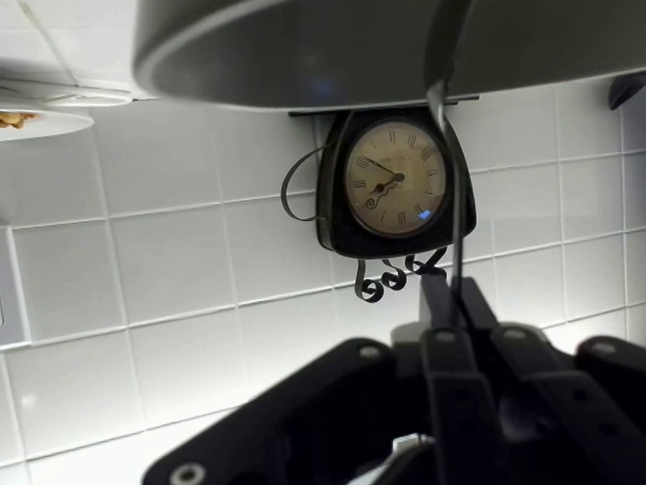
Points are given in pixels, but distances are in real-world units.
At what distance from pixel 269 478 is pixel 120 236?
50.7 cm

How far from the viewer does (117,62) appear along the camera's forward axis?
383 millimetres

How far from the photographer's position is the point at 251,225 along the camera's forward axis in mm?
591

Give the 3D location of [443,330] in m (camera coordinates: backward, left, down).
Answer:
(-0.128, -0.029, 0.021)

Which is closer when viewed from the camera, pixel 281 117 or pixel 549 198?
pixel 281 117

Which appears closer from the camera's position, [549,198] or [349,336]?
[349,336]

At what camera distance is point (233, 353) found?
59.8cm

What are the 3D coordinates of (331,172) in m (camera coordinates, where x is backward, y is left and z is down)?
(-0.565, -0.010, -0.073)

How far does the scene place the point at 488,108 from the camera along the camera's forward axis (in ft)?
2.158

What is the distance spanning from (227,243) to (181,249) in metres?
0.046

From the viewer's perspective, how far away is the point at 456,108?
64.5cm

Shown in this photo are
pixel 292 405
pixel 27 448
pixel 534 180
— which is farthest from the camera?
pixel 534 180

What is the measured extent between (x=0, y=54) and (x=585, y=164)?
0.657 metres

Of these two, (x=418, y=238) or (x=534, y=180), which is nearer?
(x=418, y=238)

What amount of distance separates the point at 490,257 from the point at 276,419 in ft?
2.043

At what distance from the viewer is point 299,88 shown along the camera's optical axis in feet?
0.515

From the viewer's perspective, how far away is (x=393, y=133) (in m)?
0.582

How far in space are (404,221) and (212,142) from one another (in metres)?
0.220

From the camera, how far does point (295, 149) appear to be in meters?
0.596

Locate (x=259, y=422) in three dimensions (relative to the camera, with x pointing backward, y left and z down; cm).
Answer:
(-9.8, 1.1, 3.2)

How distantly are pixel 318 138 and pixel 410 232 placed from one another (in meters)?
0.145

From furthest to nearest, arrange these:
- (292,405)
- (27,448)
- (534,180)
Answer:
(534,180)
(27,448)
(292,405)

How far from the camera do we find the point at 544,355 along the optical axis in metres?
0.117
